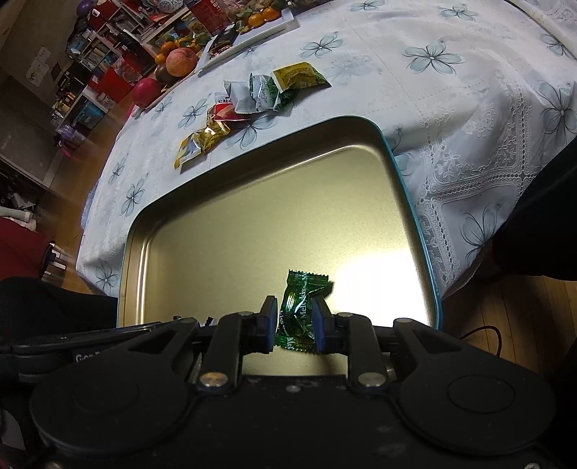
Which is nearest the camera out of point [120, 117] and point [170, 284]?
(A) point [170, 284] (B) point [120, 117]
(A) point [170, 284]
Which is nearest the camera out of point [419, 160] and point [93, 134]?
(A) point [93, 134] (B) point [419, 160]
(B) point [419, 160]
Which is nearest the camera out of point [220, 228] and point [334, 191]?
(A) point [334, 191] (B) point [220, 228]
(A) point [334, 191]
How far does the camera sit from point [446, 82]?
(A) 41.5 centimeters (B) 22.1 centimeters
(B) 22.1 centimeters
